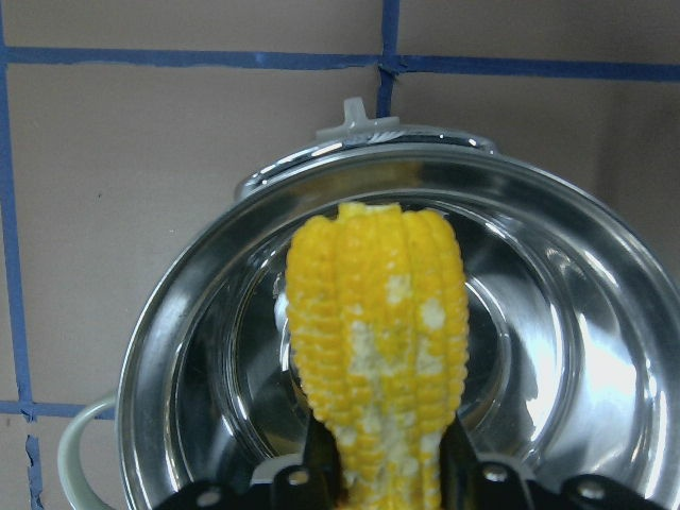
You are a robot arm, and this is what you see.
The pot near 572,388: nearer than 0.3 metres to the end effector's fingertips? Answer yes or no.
yes

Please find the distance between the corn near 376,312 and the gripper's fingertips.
The gap from the gripper tips to the corn near 376,312 is around 6.0 centimetres.

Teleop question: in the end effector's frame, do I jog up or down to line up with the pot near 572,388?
To aim directly at the pot near 572,388, the end effector must shift, in its own frame, down.

